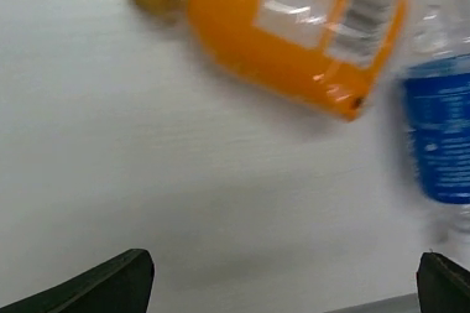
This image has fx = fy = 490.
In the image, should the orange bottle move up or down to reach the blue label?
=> Down.
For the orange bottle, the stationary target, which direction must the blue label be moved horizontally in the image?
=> Left.
